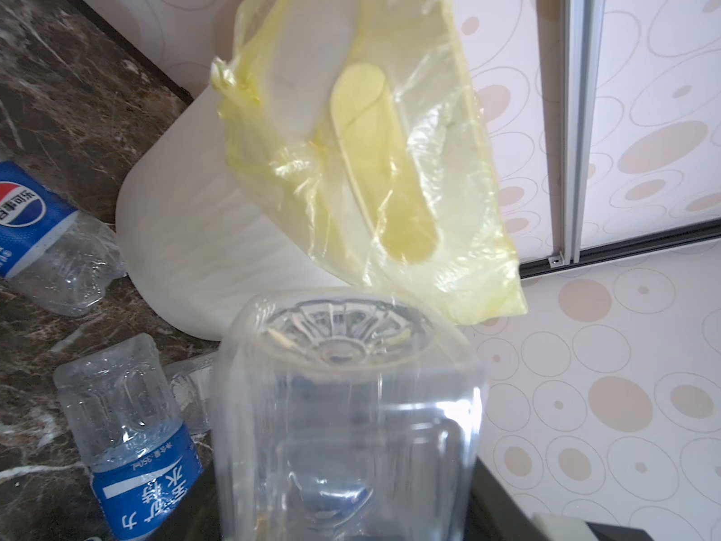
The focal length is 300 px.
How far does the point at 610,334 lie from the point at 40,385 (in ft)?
3.183

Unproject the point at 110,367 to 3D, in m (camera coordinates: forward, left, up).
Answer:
(0.192, 0.168, -0.061)

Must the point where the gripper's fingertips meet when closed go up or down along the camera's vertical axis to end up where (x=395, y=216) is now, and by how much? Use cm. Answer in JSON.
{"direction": "up", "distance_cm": 7.4}

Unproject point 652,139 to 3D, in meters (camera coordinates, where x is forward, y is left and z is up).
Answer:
(0.502, -0.456, 0.192)

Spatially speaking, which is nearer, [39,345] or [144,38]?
[39,345]

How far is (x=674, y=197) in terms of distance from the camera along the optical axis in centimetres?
63.0

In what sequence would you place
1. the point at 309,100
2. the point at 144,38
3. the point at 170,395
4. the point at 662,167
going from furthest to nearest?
the point at 662,167 > the point at 144,38 > the point at 170,395 > the point at 309,100

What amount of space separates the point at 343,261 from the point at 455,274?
0.056 m

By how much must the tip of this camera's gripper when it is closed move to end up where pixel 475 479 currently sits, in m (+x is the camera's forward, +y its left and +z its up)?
(-0.022, -0.033, 0.006)

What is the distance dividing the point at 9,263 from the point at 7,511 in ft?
0.475

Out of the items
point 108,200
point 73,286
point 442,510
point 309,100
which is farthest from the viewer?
point 108,200

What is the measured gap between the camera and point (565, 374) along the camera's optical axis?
2.469 ft

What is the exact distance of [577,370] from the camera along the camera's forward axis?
744 millimetres

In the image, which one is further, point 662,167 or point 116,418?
point 662,167

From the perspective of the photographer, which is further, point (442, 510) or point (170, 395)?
point (170, 395)

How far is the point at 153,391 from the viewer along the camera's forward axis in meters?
0.211

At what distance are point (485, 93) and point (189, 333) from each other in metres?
0.468

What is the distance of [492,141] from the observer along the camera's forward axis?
0.500 metres

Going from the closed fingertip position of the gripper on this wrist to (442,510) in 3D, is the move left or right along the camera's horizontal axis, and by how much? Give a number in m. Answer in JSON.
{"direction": "right", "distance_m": 0.022}

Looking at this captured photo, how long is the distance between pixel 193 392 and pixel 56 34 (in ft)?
1.051

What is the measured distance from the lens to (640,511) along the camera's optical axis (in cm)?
62.2

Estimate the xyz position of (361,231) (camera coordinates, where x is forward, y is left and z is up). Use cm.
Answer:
(14.7, 0.0, 1.8)

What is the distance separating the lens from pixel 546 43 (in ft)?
1.226

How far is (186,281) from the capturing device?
23.1cm

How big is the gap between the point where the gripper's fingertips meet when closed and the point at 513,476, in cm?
83.6

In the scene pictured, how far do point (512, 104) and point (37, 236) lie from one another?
1.745 ft

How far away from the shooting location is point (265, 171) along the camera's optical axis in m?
0.142
